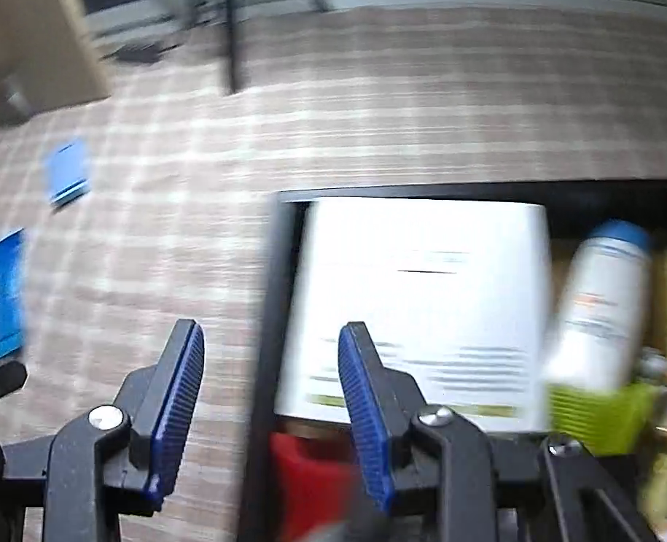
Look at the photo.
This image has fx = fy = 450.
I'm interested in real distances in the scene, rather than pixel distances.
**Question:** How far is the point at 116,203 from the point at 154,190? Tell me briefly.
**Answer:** Somewhere around 36 mm.

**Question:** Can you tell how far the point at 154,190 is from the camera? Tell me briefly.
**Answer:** I'd estimate 340 mm.

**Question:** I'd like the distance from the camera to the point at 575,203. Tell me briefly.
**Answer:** The point at 575,203 sits about 254 mm away.

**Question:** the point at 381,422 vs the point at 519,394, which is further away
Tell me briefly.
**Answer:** I think the point at 519,394.

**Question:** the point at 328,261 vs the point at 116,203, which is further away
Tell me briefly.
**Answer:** That's the point at 116,203.

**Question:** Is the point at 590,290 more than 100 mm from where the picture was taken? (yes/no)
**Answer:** yes

